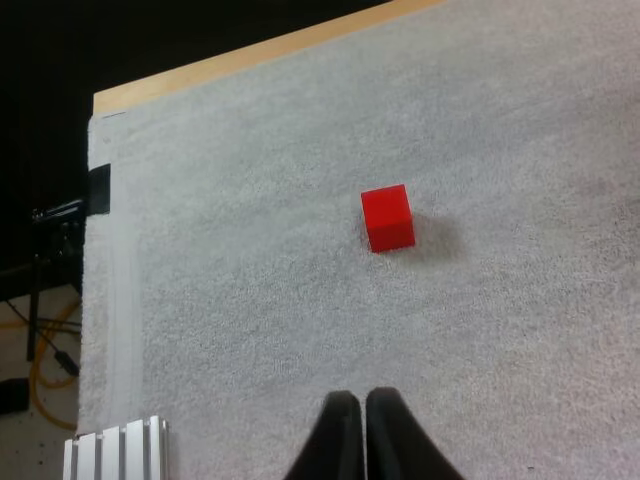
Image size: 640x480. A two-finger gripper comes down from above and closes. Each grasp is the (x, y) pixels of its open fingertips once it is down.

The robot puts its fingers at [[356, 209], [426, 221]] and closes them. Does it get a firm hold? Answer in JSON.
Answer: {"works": true}

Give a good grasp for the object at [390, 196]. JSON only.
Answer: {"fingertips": [[356, 232], [423, 220]]}

